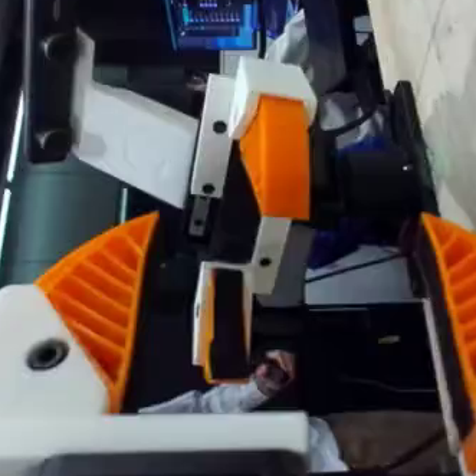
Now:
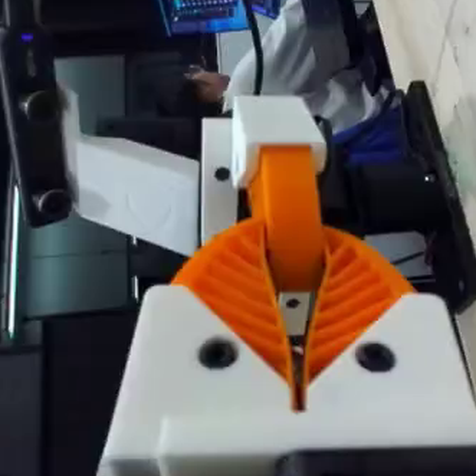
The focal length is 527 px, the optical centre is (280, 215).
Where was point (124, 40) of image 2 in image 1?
[130, 50]
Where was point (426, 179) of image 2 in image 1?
[404, 168]
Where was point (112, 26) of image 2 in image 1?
[120, 35]
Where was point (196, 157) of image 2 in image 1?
[196, 114]
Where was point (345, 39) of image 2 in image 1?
[343, 55]
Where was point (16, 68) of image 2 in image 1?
[43, 10]
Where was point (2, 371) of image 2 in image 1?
out of view
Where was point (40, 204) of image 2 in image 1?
[43, 141]
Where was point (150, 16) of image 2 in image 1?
[158, 29]
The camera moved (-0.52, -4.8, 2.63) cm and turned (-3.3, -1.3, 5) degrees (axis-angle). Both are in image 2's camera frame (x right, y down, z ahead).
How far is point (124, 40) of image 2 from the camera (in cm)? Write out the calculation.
In image 1: (130, 50)
Lens distortion: small
With the camera's turn undone = (130, 50) rotated by (3.3, 1.3, -5) degrees = (125, 31)
Shift in y = 31 − 40 = -9 px, too small to triangulate
Depth by eye ≈ 227.0 cm
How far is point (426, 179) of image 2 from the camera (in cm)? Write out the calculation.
In image 1: (404, 168)
Lens distortion: small
With the camera's turn undone = (404, 168) rotated by (3.3, 1.3, -5) degrees = (412, 126)
Shift in y = 126 − 179 = -53 px
Pixels from centre = 126 − 215 = -89 px
Depth = (focal length × move down − pixels from centre × move ahead) ÷ shift = (527 × (-4.8) − (-89) × 2.63) ÷ (-53) = (-2529.6 − (-234.07)) ÷ (-53) = -2295.53 ÷ (-53) = 43.3 cm
